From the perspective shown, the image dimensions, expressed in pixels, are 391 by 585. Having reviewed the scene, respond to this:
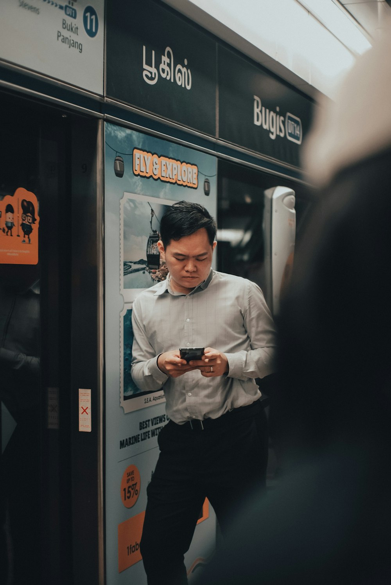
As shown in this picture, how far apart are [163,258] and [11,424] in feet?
3.50

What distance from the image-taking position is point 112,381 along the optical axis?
251cm

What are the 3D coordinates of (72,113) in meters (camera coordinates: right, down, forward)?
(-0.50, -0.73, 2.29)

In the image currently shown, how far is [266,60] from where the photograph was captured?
3.75 metres

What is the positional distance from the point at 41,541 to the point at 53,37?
2.09 m

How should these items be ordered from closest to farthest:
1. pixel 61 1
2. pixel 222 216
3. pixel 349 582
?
pixel 349 582, pixel 61 1, pixel 222 216

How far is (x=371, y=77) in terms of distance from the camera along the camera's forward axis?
17.1 inches

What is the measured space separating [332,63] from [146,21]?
2.13 metres

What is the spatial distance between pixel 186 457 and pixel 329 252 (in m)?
1.90

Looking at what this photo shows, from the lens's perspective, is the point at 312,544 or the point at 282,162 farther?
the point at 282,162

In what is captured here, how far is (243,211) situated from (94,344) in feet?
5.69

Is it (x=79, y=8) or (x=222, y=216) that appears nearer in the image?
(x=79, y=8)

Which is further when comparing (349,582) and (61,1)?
(61,1)

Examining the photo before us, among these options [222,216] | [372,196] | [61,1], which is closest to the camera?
[372,196]

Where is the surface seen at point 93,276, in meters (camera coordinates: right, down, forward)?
(-0.44, -0.07, 2.44)

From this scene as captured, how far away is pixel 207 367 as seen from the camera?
2.13m

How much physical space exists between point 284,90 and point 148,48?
180 cm

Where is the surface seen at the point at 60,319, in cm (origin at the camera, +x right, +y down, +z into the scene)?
(-60, 12, 249)

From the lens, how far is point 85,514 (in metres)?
2.47

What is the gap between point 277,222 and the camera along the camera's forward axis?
397 cm

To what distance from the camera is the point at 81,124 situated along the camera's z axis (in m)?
2.42

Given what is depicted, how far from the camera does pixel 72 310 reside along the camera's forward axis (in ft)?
8.20

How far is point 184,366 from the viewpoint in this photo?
6.89ft
